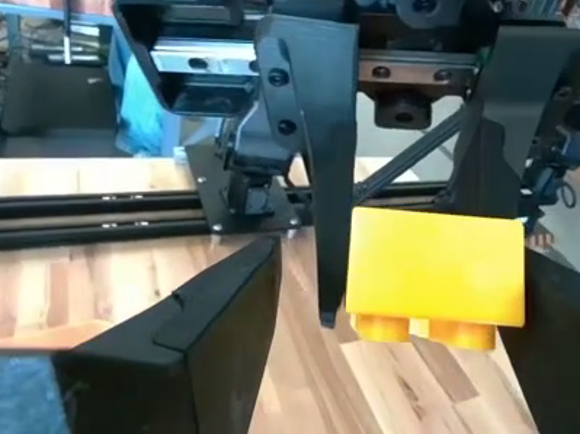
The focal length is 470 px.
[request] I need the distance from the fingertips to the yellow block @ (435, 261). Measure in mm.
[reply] Looks like 20 millimeters.
